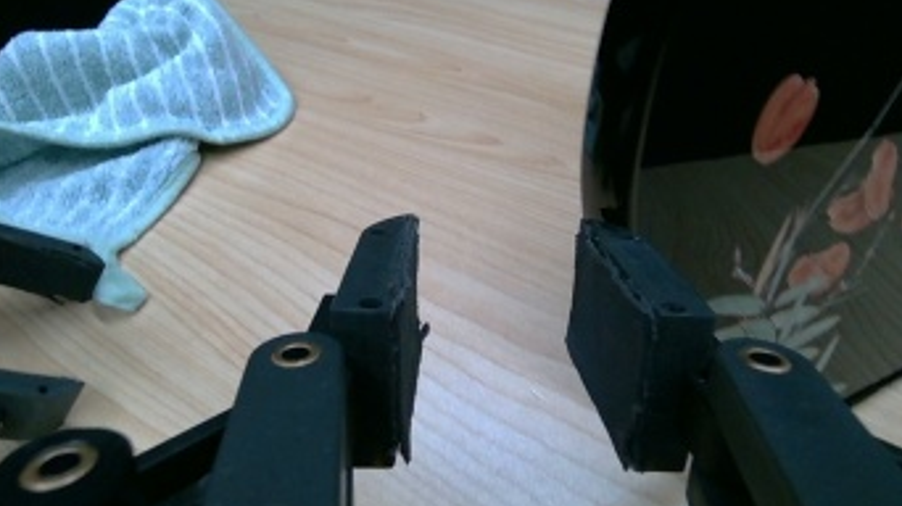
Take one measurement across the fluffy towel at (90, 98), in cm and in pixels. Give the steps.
Physical span ≈ 11.2 cm
Edge pixels: (14, 37), (189, 178)
Apparent span = sqrt((189 - 14)^2 + (178 - 37)^2) = 225 px
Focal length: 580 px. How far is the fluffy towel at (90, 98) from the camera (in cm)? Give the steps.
Distance = focal length * physical span / apparent span = 580 * 11.2 / 225 = 28.9 cm
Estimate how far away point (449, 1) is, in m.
0.466
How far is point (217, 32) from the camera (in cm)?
31.2
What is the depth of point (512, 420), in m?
0.186
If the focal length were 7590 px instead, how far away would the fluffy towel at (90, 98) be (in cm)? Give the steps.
Distance = focal length * physical span / apparent span = 7590 * 11.2 / 225 = 377.8 cm
